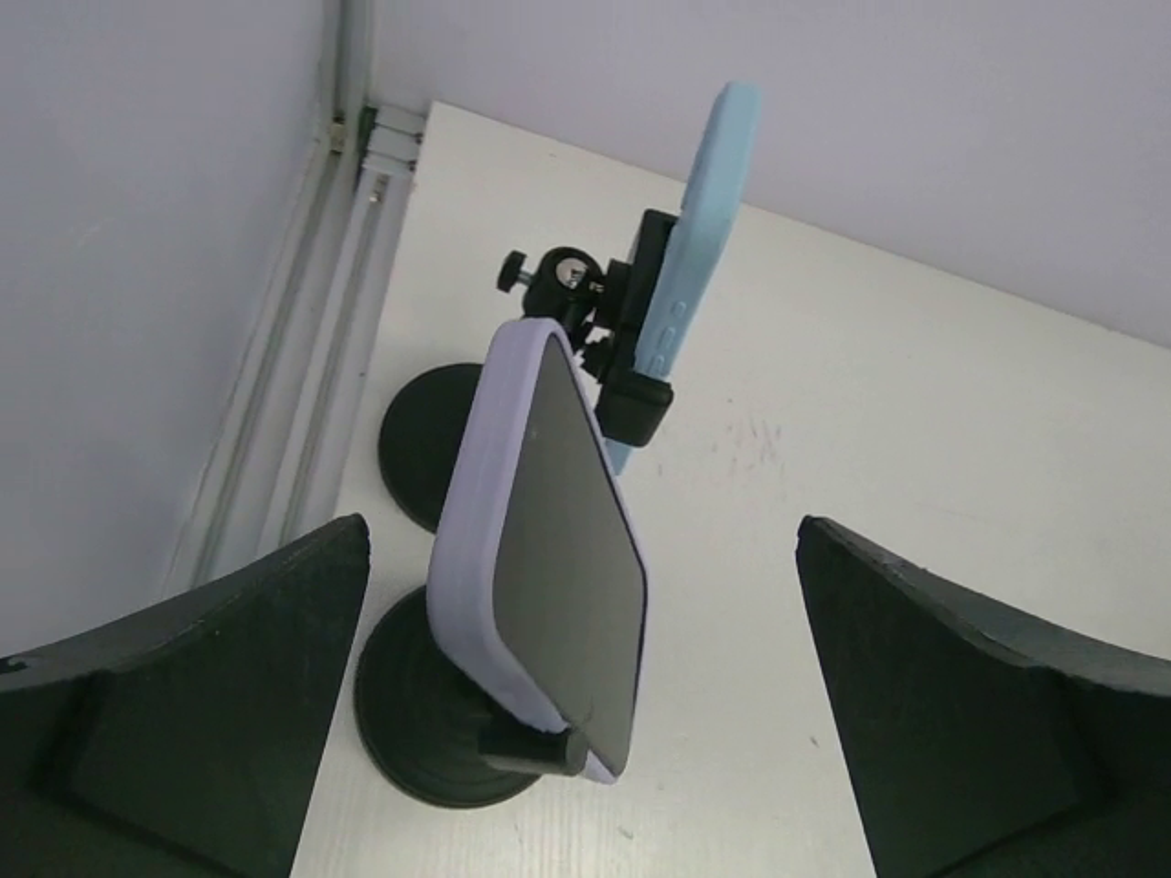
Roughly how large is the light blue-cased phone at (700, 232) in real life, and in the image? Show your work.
Real size: about 9.4 cm
Opposite edges: (654, 377), (748, 85)
Size in pixels = sqrt((748 - 654)^2 + (377 - 85)^2) = 307 px
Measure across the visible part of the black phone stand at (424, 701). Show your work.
Real size: about 10.5 cm
Opposite edges: (364, 645), (521, 791)
Size in pixels = sqrt((521 - 364)^2 + (791 - 645)^2) = 214 px
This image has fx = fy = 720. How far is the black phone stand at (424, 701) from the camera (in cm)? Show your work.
Distance = focal length * real size / size in pixels = 720 * 10.5 / 214 = 35.3 cm
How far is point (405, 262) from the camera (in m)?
0.470
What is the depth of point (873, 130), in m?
0.546
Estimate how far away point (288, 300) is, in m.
0.470
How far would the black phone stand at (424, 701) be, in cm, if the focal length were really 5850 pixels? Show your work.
Distance = focal length * real size / size in pixels = 5850 * 10.5 / 214 = 287.0 cm
